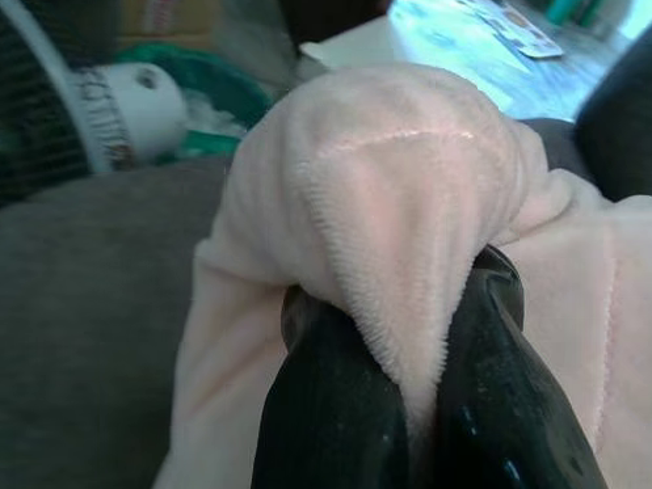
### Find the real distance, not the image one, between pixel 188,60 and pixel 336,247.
Estimated: 94.1 cm.

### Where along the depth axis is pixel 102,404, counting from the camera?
The depth is 25.1 cm.

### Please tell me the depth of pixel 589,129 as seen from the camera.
55.7 cm or so.

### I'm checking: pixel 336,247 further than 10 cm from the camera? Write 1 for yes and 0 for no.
0

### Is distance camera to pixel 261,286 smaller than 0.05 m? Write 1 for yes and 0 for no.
0

